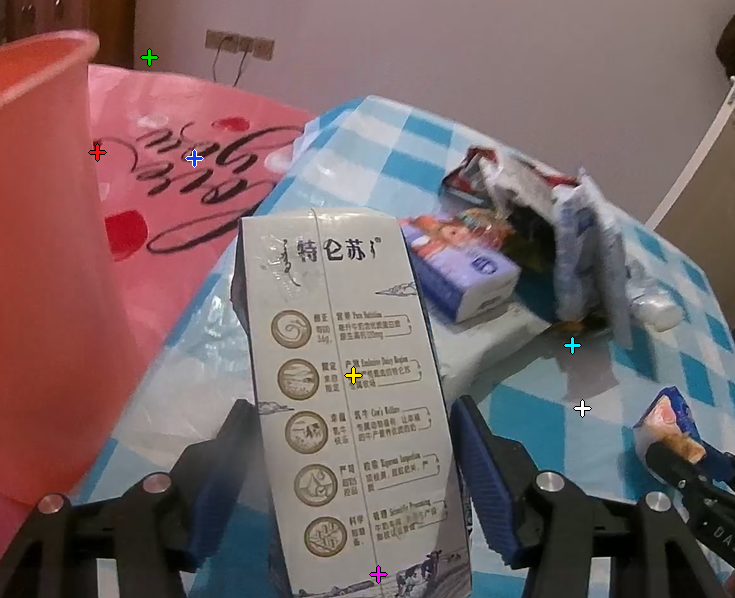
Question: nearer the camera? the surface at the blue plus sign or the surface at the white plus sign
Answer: The surface at the white plus sign is closer to the camera.

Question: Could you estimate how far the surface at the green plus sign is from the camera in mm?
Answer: 1430 mm or so.

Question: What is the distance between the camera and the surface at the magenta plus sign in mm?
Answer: About 85 mm from the camera.

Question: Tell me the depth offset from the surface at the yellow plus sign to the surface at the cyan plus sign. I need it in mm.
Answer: 154 mm behind.

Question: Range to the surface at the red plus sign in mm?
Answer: Roughly 424 mm from the viewpoint.

